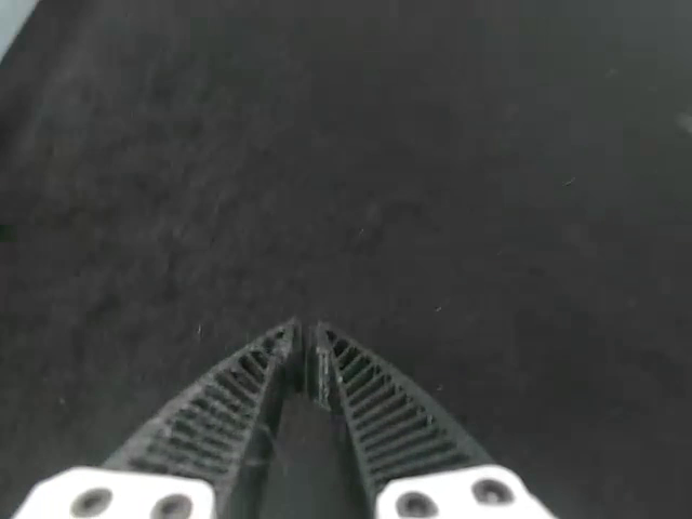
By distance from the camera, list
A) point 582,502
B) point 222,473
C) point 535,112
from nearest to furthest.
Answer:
point 222,473
point 582,502
point 535,112

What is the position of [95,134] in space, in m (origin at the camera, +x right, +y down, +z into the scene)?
(-0.103, -0.051, 0.207)

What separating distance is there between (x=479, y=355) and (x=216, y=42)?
7.17 inches

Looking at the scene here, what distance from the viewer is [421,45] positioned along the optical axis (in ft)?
0.80

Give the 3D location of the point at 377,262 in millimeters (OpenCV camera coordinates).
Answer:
(16, 3, 203)

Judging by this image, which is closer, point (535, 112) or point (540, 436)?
point (540, 436)

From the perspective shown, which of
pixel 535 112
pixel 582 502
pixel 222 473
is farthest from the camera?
pixel 535 112

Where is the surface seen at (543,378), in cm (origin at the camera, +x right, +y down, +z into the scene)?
(8.0, 4.9, 19.4)

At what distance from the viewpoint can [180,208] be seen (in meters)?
0.20

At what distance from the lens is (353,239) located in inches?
8.06

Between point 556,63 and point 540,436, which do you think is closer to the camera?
point 540,436

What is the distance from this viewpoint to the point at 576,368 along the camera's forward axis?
197 millimetres

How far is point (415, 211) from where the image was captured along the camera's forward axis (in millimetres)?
213

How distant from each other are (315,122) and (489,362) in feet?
0.42

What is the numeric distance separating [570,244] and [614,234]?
0.02 meters

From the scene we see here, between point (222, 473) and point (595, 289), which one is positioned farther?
point (595, 289)

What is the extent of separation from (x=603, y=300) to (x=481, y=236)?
0.06m

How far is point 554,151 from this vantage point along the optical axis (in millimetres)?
231

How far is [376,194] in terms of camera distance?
8.40 inches

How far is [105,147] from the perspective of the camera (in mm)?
206

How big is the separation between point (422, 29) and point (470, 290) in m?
0.14

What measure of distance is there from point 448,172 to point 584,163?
0.218ft

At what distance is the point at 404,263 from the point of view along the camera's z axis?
20.4 cm
